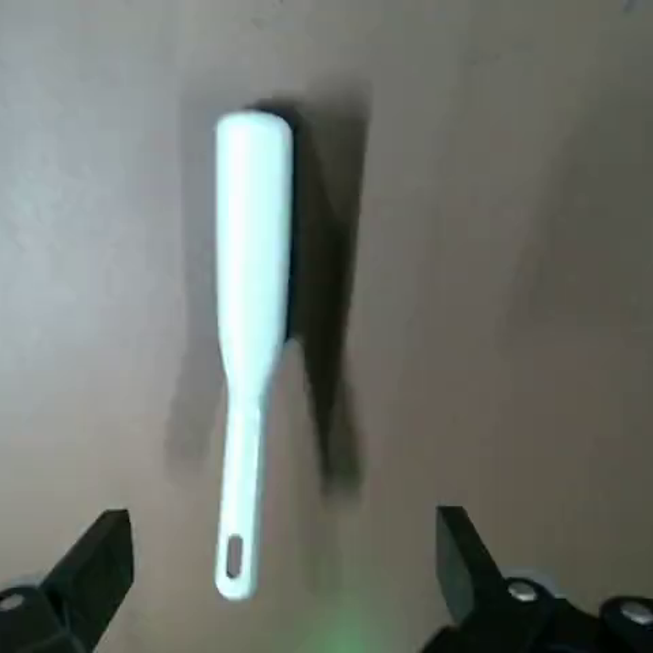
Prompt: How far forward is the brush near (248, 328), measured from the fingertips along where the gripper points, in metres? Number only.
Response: 0.142

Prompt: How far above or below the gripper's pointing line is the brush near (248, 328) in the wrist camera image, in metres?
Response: up: 0.039

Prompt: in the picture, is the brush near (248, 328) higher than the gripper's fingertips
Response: yes

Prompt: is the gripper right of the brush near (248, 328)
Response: yes

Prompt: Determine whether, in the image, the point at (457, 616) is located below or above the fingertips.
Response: below

